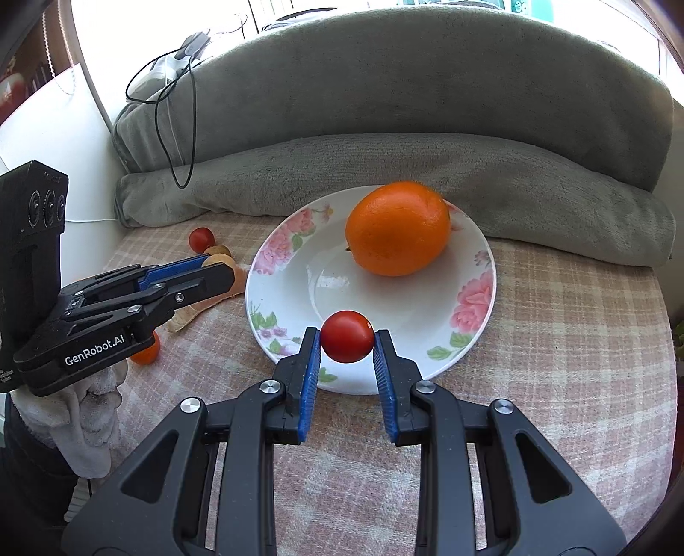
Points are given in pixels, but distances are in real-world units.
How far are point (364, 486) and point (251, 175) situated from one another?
11.29 inches

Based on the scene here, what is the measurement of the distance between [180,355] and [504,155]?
1.082 ft

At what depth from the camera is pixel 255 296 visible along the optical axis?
0.183m

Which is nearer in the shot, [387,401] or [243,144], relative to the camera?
[387,401]

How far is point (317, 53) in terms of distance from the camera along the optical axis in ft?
0.570

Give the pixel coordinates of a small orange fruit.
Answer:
[148,352]

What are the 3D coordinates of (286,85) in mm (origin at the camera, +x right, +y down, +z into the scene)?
(-56, -179, 207)

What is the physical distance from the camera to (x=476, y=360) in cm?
15.1

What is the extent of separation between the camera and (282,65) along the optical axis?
18.9 centimetres

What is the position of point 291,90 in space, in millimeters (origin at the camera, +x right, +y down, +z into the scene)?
(-51, -175, 210)

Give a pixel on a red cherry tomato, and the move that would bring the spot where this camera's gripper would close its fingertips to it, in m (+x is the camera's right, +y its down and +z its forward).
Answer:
[347,337], offset (0.001, -0.007, -0.016)

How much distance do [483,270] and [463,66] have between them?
0.162m

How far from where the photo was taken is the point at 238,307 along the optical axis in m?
0.221

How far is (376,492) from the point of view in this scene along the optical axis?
11.0 cm

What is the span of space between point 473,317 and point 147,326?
169 millimetres

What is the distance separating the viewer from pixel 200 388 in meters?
0.175

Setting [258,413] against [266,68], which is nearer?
[258,413]

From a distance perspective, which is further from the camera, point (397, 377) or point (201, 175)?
point (201, 175)

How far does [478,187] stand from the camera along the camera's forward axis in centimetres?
19.2
